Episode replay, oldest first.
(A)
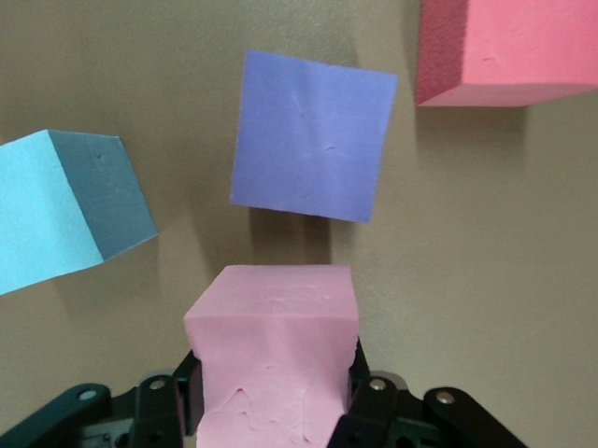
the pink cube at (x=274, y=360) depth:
12.8 cm
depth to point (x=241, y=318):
12.3 cm
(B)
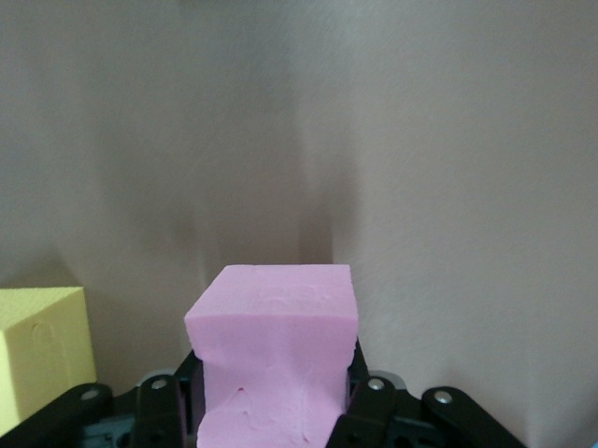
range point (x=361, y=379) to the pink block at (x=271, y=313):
3.7 cm
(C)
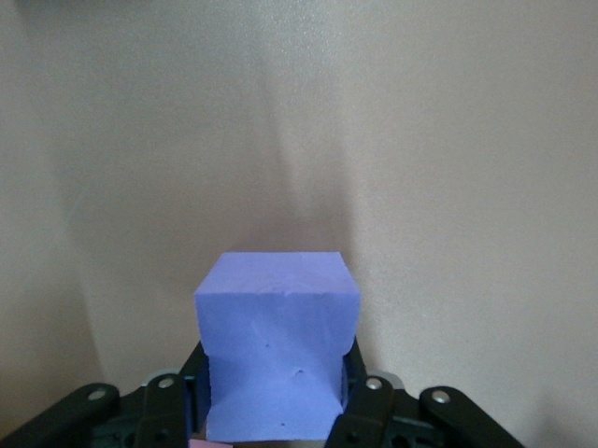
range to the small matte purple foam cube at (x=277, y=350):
13.1 cm
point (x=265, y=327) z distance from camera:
12.9 cm
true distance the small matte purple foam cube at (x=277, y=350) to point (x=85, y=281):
11.7 cm
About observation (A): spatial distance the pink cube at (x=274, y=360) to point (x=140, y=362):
14.3 cm
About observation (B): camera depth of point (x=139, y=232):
21.2 cm
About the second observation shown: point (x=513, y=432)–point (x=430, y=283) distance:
11.5 cm
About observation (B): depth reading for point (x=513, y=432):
22.9 cm
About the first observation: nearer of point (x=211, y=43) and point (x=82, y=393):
Point (x=82, y=393)
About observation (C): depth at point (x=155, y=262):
18.5 cm
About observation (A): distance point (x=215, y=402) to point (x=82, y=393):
4.6 cm
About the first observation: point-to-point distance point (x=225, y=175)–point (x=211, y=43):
7.1 cm
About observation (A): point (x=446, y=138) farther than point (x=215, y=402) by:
7.0 cm
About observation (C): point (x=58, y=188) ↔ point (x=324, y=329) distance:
14.7 cm
